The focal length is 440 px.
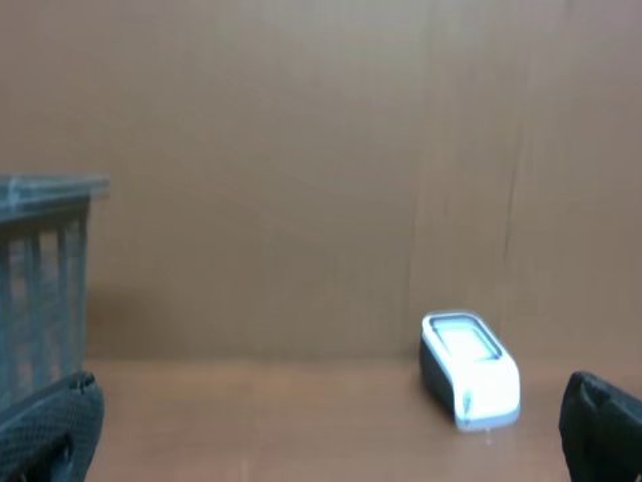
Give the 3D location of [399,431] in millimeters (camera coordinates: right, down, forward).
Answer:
(88, 213, 483)

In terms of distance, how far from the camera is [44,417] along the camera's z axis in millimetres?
75

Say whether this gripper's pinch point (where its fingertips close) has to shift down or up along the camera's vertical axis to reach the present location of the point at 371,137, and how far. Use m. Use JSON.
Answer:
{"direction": "up", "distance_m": 0.177}

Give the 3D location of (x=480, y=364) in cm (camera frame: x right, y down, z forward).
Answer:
(18.8, 14.5, 50.7)

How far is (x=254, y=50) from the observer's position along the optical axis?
57.4cm

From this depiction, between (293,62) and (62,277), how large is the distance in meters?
0.386

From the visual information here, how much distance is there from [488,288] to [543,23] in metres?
0.372

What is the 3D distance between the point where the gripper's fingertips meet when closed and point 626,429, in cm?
5.6

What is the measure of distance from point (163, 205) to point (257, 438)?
13.23 inches

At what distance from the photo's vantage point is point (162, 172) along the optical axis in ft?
1.976

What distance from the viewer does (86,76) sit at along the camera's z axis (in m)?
0.578

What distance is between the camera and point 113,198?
1.998 ft

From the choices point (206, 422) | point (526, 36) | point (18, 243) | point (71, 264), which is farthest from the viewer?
point (526, 36)

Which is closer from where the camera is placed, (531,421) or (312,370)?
(531,421)

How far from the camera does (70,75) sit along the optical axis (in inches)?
22.71

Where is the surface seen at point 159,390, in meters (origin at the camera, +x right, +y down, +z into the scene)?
(-0.209, 0.193, 0.562)

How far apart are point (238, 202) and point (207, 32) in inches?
8.90

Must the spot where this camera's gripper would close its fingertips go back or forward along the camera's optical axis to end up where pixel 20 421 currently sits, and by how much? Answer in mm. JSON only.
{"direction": "back", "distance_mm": 25}

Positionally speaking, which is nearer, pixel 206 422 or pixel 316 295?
pixel 206 422

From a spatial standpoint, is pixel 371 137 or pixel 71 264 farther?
pixel 371 137

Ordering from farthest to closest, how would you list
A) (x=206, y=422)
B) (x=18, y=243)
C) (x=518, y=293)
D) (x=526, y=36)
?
(x=518, y=293)
(x=526, y=36)
(x=206, y=422)
(x=18, y=243)

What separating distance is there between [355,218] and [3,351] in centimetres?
43.2

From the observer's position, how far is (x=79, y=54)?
1.877ft

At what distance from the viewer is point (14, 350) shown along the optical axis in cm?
31.1

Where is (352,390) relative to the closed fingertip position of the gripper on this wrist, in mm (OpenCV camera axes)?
(41, 161, 473)

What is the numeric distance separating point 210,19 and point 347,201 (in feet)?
0.982

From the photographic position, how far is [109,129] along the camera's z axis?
23.25 inches
